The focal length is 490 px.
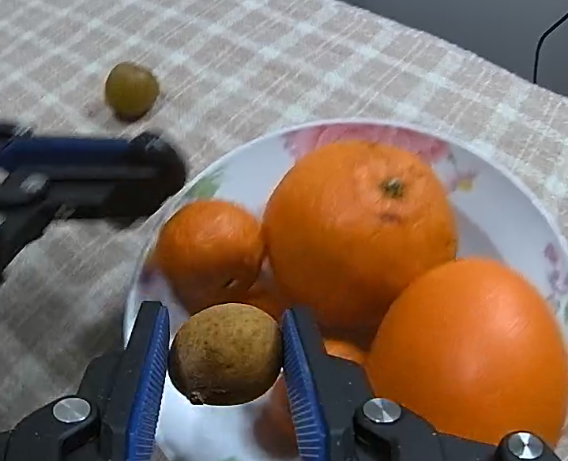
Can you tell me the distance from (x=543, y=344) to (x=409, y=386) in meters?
0.038

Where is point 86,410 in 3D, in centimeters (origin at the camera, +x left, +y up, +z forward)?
(3.3, -3.2, 7.6)

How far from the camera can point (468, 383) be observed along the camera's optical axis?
11.1 cm

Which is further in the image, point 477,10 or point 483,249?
point 477,10

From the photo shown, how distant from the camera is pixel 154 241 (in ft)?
0.620

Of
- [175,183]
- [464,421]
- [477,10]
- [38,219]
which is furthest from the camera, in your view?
[477,10]

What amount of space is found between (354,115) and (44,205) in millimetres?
187

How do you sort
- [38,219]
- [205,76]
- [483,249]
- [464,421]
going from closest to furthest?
1. [464,421]
2. [38,219]
3. [483,249]
4. [205,76]

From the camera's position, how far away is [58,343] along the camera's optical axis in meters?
0.197

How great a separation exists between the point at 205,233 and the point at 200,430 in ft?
0.224

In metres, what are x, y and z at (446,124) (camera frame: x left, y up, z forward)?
(-0.094, 0.059, 0.263)

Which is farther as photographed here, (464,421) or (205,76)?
(205,76)

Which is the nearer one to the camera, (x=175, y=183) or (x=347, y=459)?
(x=347, y=459)

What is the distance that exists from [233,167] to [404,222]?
0.085 meters

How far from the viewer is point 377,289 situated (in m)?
0.158

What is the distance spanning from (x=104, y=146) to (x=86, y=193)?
3.4 centimetres

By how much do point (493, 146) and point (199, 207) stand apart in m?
0.174

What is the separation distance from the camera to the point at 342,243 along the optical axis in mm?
158

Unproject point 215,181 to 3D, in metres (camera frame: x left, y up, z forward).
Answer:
(0.029, 0.021, 0.206)

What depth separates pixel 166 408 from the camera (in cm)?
15.5

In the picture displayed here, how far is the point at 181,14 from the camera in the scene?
1.086 ft

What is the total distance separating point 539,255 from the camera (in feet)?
0.608

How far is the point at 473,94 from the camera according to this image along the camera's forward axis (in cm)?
27.7
